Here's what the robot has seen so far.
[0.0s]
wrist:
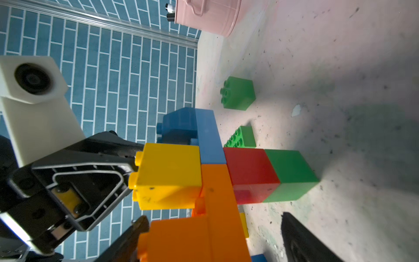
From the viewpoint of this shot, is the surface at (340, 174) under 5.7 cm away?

No.

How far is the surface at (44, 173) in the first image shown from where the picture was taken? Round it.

About 11 cm.

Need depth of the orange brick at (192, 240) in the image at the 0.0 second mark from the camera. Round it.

7 cm.

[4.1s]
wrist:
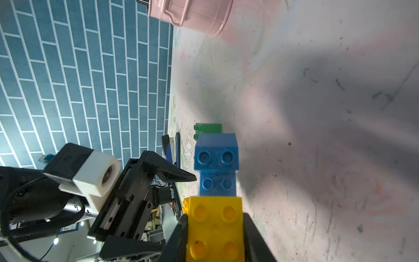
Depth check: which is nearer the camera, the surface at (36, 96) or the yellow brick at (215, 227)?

The yellow brick at (215, 227) is nearer the lens.

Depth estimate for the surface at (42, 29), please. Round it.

50 cm or so.

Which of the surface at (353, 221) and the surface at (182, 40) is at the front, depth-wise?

The surface at (353, 221) is the nearer one.

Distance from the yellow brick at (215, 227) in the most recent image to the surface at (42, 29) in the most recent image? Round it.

About 81 cm apart.

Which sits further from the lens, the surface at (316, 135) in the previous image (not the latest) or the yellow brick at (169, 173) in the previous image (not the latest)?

The surface at (316, 135) in the previous image (not the latest) is further.

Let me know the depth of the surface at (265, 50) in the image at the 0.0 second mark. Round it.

I'd estimate 20 cm.

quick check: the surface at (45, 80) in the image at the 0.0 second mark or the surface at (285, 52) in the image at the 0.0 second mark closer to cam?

That's the surface at (45, 80) in the image at the 0.0 second mark.

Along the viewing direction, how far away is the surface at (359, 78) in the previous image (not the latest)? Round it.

Approximately 10 cm.

